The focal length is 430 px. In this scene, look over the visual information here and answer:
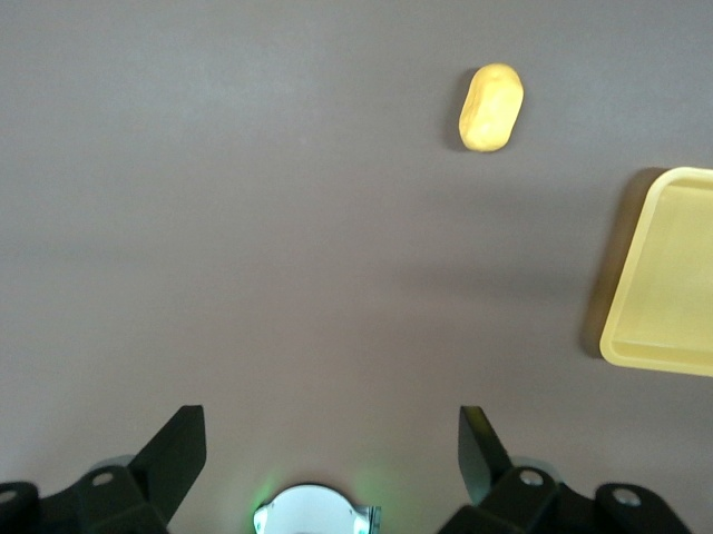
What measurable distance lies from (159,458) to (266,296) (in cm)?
48.3

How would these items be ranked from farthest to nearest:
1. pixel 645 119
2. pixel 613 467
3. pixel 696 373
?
pixel 613 467, pixel 696 373, pixel 645 119

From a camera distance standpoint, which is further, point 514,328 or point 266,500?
point 266,500

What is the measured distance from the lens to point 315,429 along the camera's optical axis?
2.160 feet

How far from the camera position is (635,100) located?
0.498m

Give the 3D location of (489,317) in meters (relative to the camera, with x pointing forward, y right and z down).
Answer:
(0.589, 0.177, 0.063)

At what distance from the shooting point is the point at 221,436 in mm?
672

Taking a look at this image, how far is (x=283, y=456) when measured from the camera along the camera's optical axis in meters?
0.677

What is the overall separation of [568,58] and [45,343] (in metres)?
0.802

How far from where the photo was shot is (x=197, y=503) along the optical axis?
71.6cm

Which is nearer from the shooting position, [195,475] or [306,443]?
[195,475]

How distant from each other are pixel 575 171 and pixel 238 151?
41.6 centimetres

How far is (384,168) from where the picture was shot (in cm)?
53.5

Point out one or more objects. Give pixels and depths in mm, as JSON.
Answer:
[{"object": "potato", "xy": [489, 107], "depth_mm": 458}]

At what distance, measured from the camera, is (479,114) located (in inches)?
18.26

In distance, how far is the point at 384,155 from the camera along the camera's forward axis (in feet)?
1.740

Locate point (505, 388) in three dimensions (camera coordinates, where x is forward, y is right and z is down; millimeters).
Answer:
(621, 210, 169)

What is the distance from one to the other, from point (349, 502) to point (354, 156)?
1.782ft
